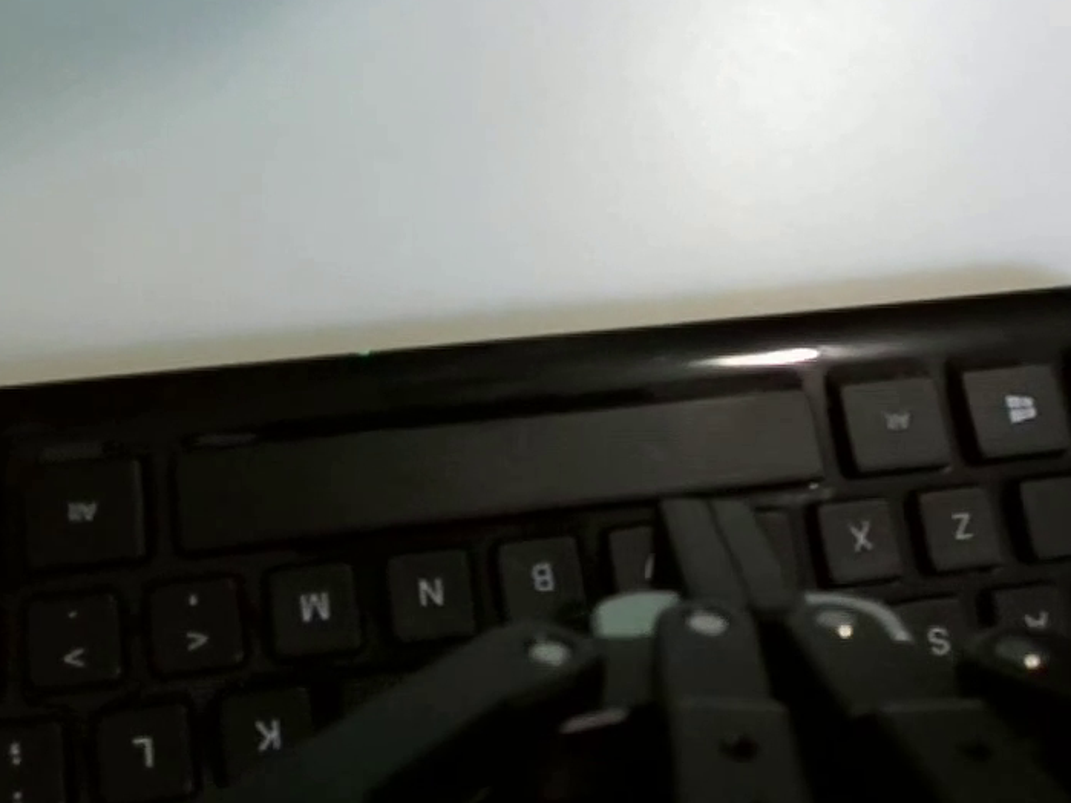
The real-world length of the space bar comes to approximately 11.2 cm.
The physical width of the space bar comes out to 1.7 cm.
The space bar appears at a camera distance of 19.0 cm.
